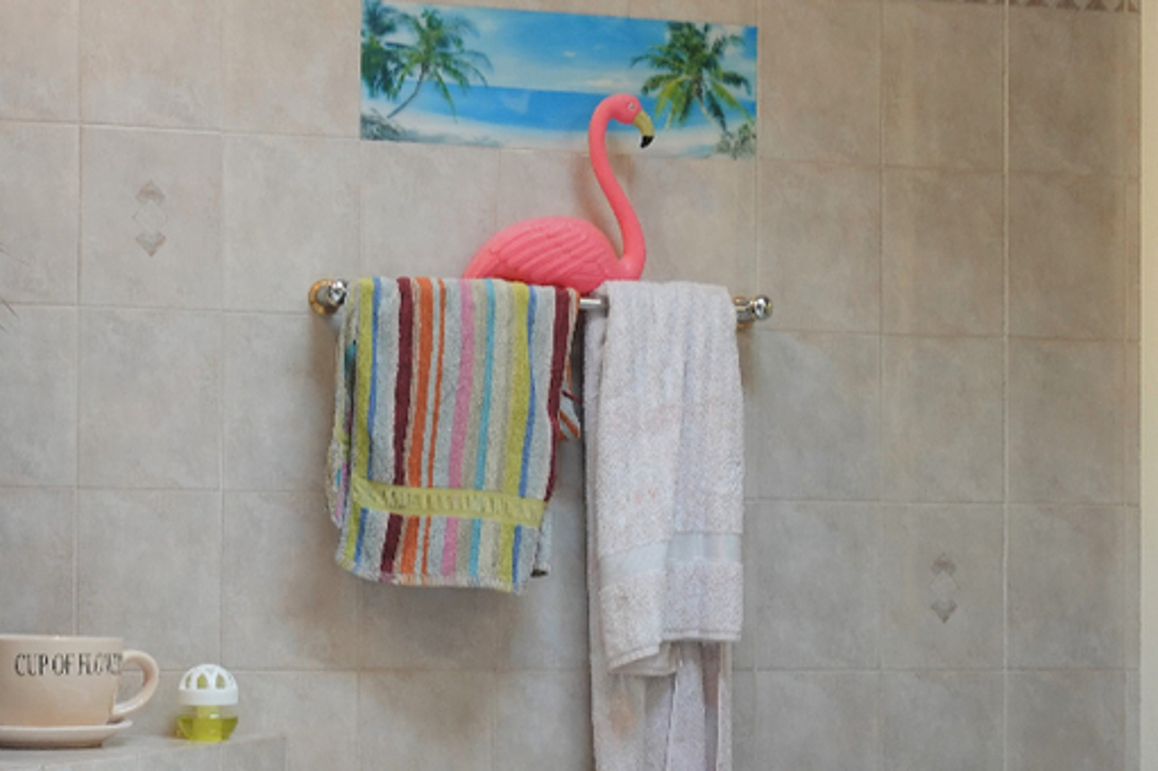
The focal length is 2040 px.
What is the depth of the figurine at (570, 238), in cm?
286.7
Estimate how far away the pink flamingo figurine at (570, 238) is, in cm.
286.7
